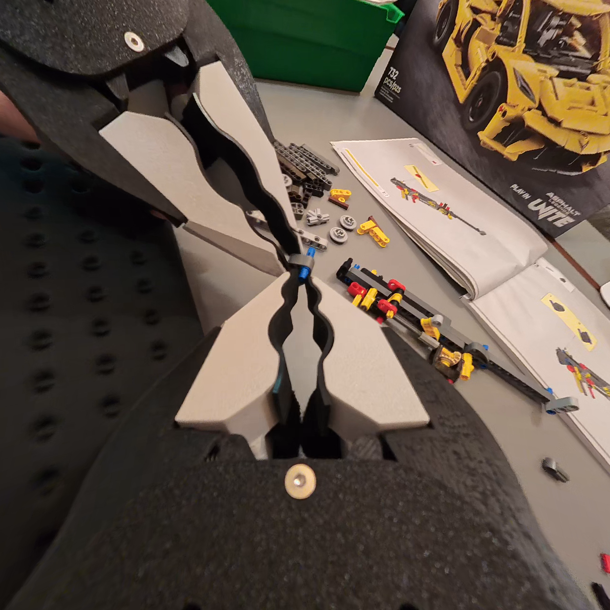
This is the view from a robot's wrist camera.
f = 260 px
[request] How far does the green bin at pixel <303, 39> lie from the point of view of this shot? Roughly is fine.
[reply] Maybe 342 mm.
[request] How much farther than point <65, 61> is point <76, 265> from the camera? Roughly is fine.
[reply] 64 mm.
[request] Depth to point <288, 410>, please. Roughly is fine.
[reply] Depth: 162 mm.
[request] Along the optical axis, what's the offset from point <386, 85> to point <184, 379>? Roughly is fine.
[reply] That's about -362 mm.
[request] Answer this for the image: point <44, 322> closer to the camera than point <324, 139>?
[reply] yes
